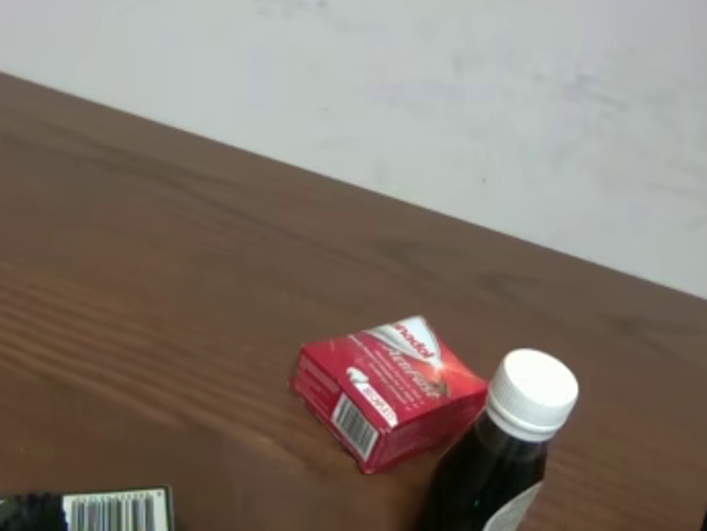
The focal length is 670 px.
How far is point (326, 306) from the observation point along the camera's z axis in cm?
45.1

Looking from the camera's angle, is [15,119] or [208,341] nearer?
[208,341]

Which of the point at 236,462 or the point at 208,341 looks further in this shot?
the point at 208,341

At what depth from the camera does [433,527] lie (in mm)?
269

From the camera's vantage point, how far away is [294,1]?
58.6 cm

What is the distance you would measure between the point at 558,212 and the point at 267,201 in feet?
0.875

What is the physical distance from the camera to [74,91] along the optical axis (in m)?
0.671

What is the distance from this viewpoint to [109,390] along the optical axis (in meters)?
0.338

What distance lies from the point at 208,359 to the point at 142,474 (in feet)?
0.293

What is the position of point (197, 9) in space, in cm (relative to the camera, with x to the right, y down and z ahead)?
(-14.0, -23.0, 60.8)

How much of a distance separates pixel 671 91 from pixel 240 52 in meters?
0.376

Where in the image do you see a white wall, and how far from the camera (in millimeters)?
(529, 60), 563 millimeters

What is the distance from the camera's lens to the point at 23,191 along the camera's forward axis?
48.7cm

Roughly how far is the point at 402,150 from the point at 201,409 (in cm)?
35.5

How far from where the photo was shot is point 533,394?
23.8 centimetres

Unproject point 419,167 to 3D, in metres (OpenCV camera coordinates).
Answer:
(0.061, -0.091, 0.625)

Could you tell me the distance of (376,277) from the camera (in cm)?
50.1

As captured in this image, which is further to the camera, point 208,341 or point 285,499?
point 208,341
